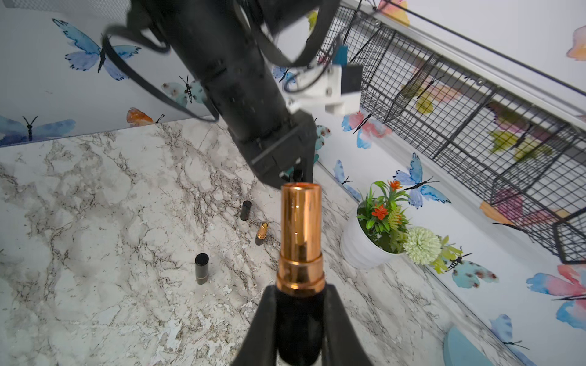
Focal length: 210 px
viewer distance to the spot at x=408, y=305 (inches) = 18.5
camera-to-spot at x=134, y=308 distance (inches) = 12.3
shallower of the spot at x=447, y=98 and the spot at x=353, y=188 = spot at x=447, y=98
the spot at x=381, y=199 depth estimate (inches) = 15.9
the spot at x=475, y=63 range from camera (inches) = 15.2
